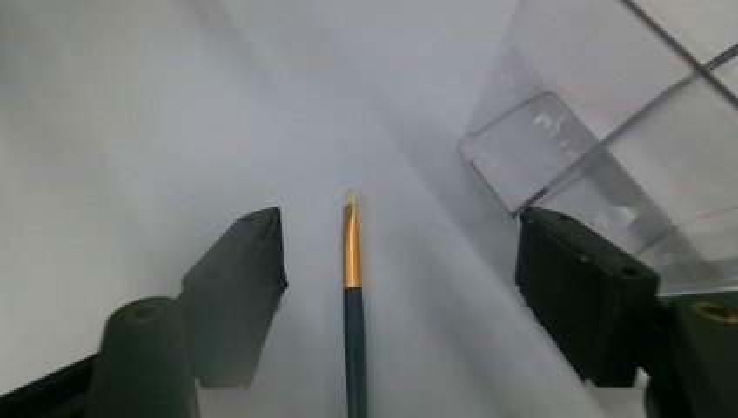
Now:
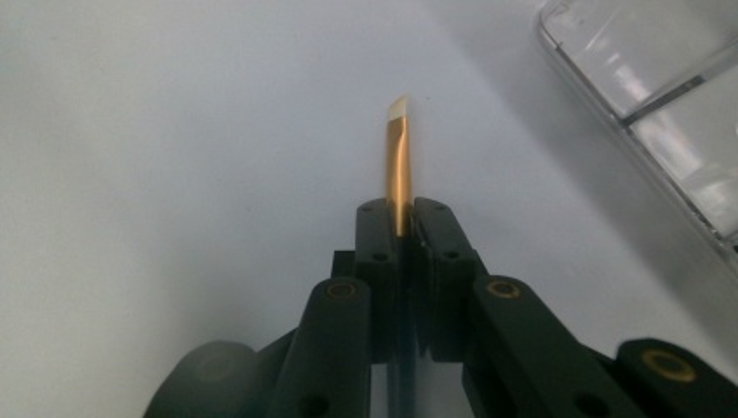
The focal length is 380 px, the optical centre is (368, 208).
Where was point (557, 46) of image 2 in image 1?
[470, 161]
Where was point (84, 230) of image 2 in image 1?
[125, 268]
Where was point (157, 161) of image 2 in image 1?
[187, 220]
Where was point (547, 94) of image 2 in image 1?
[463, 193]
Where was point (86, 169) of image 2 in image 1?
[132, 223]
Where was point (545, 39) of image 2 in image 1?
[463, 155]
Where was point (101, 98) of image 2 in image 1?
[151, 172]
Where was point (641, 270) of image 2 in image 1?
[522, 317]
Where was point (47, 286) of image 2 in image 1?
[91, 309]
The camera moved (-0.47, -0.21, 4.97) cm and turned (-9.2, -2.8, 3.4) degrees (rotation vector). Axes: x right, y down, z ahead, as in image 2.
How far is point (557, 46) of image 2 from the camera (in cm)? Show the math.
Same point in image 1: (470, 161)
Lens distortion: small
Without the rotation = (470, 161) rotated by (9.2, 2.8, -3.4) degrees = (489, 89)
Parallax in x = 489 - 557 = -68 px
Pixels from centre = 489 - 368 = 121 px
Depth = (focal length × move right - pixels from centre × move ahead) / parallax = (380 × (-0.47) - 121 × 4.97) / (-68) = (-178.6 - 601.37) / (-68) = -779.97 / (-68) = 11.5 cm
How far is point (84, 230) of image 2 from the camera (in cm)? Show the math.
Same point in image 1: (125, 268)
Lens distortion: small
Without the rotation = (125, 268) rotated by (9.2, 2.8, -3.4) degrees = (156, 219)
Parallax in x = 156 - 84 = 72 px
Pixels from centre = 156 - 368 = -212 px
Depth = (focal length × move right - pixels from centre × move ahead) / parallax = (380 × (-0.47) - (-212) × 4.97) / 72 = (-178.6 - (-1053.64)) / 72 = 875.04 / 72 = 12.2 cm
